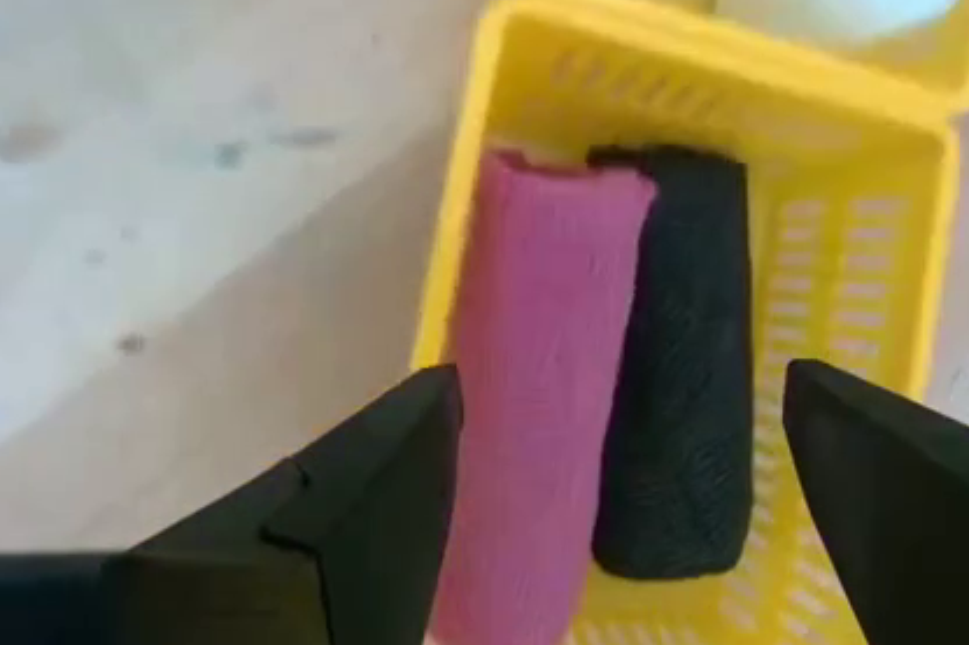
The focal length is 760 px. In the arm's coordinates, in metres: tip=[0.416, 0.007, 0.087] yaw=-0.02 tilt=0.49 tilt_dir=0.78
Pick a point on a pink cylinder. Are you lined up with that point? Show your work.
Pink cylinder: pixel (532, 387)
Going straight down, the gripper lands at: (552, 358)
Gap right in the image: about -0.004 m
Gap up in the image: about -0.005 m
Image right, in the arm's axes = (cos(yaw), sin(yaw)) = (cos(-0.02), sin(-0.02)) = (1.000, -0.020)
Image up, in the arm's axes = (-sin(yaw), cos(yaw)) = (0.020, 1.000)
Move = gap right * image right + gap up * image up = -0.004 * (1.000, -0.020) + (-0.005) * (0.020, 1.000) = (-0.004, -0.005) m
Target = tip + move = (0.416, 0.007) + (-0.004, -0.005) = (0.412, 0.002) m
Distance to move = sqrt((-0.004)^2 + (-0.005)^2) = 0.006 m
Lined up (within 0.02 m)? 0.006 < 0.02, so yes
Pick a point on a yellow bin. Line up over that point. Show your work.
Yellow bin: pixel (923, 296)
Going straight down, the gripper lands at: (552, 358)
Gap right in the image: about 0.083 m
Gap up in the image: about 0.010 m
Image right, in the arm's axes = (cos(yaw), sin(yaw)) = (cos(-0.02), sin(-0.02)) = (1.000, -0.020)
Image up, in the arm's axes = (-sin(yaw), cos(yaw)) = (0.020, 1.000)
Move = gap right * image right + gap up * image up = 0.083 * (1.000, -0.020) + 0.010 * (0.020, 1.000) = (0.083, 0.008) m
Target = tip + move = (0.416, 0.007) + (0.083, 0.008) = (0.499, 0.015) m
Distance to move = sqrt(0.083^2 + 0.008^2) = 0.083 m
Already lined up (within 0.02 m)? 0.083 >= 0.02, so no
